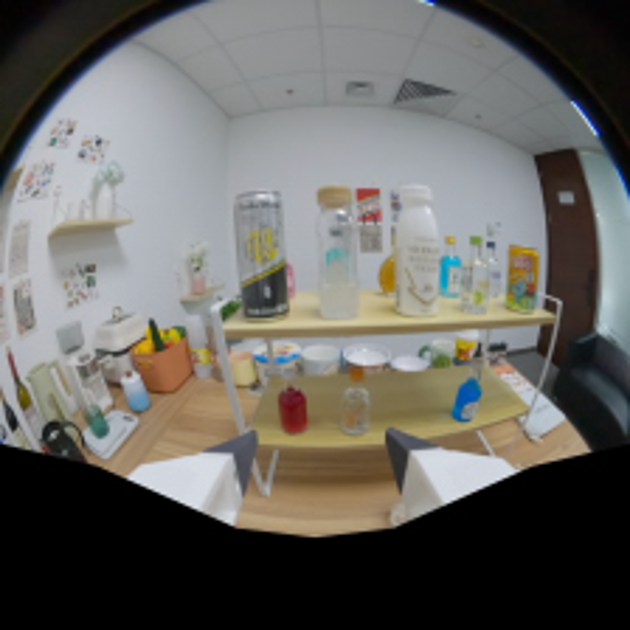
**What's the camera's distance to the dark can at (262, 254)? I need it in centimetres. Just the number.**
24.7

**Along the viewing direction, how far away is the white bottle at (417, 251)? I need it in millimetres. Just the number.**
238

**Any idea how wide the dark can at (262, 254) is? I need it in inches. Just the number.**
1.9

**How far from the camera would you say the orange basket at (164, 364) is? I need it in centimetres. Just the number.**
63.4

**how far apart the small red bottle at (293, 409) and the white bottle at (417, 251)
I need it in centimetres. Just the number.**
24.4

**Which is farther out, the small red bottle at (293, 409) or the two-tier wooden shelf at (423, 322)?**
small red bottle

